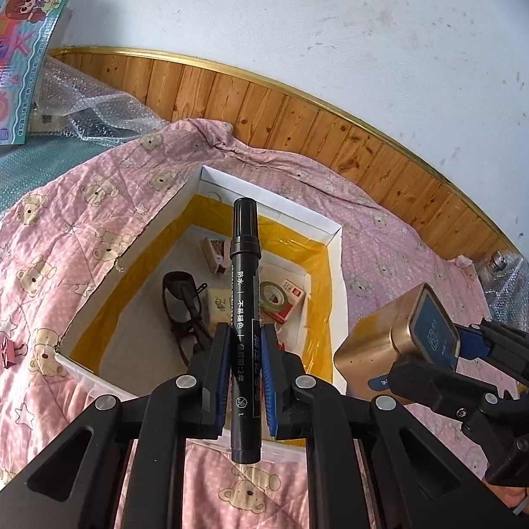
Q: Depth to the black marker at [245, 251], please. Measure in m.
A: around 0.130 m
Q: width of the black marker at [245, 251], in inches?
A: around 0.5 in
